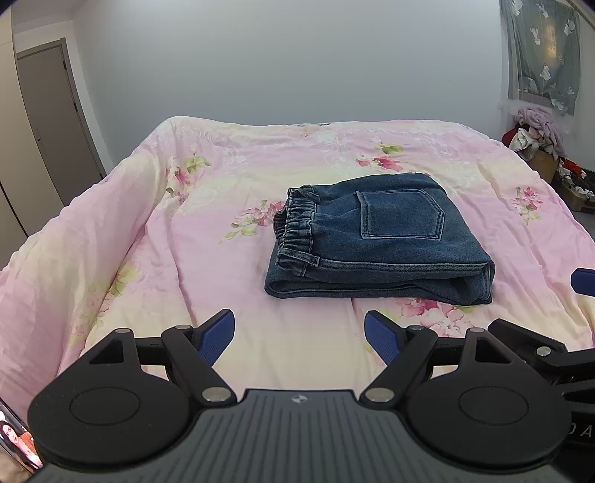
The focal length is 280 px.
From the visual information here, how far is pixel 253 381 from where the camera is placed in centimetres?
29.5

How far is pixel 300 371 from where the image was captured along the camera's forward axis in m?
0.301

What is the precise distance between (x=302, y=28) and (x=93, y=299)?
2.030 m

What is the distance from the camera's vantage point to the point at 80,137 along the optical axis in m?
2.210

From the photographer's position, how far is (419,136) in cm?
76.1

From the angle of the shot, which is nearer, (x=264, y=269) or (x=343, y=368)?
(x=343, y=368)

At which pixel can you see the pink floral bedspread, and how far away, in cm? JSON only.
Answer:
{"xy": [186, 238], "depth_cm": 54.2}

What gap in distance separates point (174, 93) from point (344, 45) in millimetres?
1513

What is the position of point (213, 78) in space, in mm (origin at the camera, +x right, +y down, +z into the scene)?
(-693, -1381, 1897)

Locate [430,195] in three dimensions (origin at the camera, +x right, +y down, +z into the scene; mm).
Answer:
(229, -90, 438)

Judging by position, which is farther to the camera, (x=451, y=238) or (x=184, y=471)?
(x=451, y=238)

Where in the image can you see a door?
(52, 119)

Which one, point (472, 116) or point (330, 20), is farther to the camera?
point (472, 116)

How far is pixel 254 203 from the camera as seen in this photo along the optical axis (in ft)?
1.970

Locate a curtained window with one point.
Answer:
(539, 52)

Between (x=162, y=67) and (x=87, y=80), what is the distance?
1.244 meters

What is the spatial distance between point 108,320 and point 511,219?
2.461 feet

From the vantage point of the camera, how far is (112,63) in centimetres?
187.8

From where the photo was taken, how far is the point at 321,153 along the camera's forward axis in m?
0.748

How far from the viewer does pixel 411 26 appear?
1.341m

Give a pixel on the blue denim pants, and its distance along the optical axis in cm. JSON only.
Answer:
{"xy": [379, 238], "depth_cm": 36.6}
